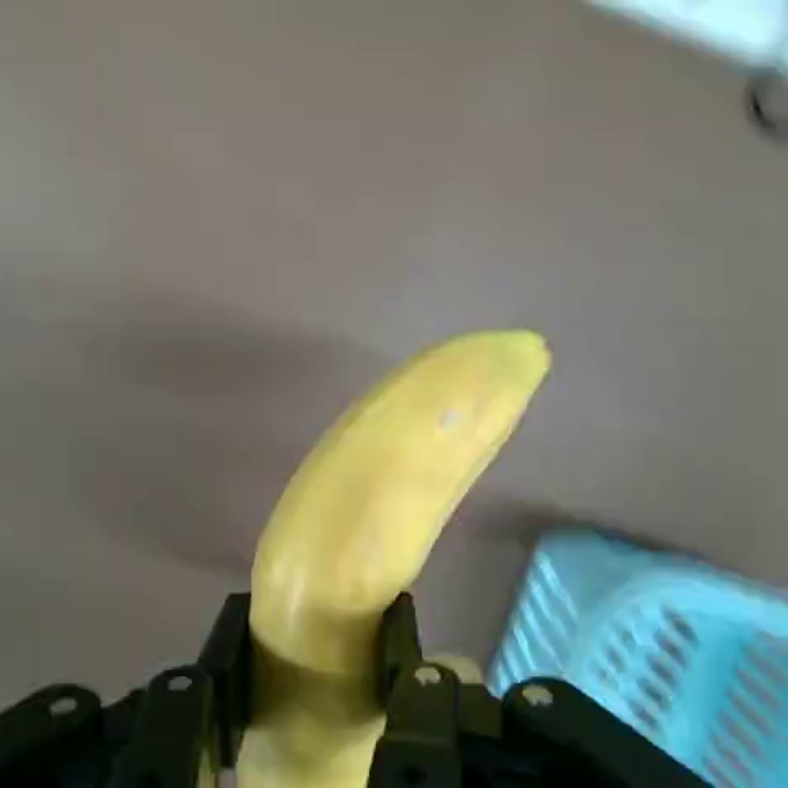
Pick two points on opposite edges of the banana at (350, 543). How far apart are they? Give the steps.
Real size ≈ 3.5 cm
Edge pixels: (276, 511), (417, 573)
Apparent size = √((417 - 276)² + (573 - 511)²) = 154 px
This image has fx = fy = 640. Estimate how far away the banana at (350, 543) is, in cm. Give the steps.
Distance = focal length × real size / apparent size = 640 × 3.5 / 154 = 14.5 cm
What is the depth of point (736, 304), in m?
0.441
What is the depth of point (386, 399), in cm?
15.3
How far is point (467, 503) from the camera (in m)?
0.438
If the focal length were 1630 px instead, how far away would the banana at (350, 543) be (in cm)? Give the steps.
Distance = focal length × real size / apparent size = 1630 × 3.5 / 154 = 37.0 cm
